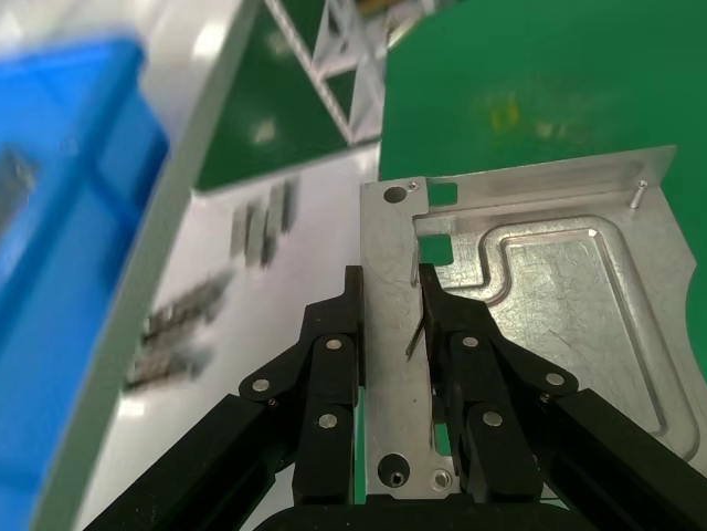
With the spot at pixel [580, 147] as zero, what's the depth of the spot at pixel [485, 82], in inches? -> About 4.1 inches
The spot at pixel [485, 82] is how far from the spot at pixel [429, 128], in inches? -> About 3.5 inches
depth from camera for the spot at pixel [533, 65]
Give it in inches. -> About 21.7 inches
